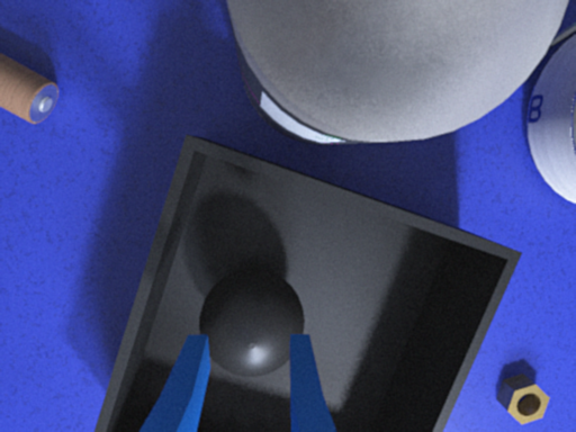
### Check which of the ball at (251, 322) and the bottle at (385, 63) is farther from the camera.
the ball

### How far does the tray at (350, 282) lie from the point of view of this shot?
18.9 centimetres

### If I'm looking through this camera, how far away is the nut at (528, 404)?
20.7 centimetres

### quick check: the point at (233, 48) or the point at (507, 414) closer to cam?
the point at (233, 48)

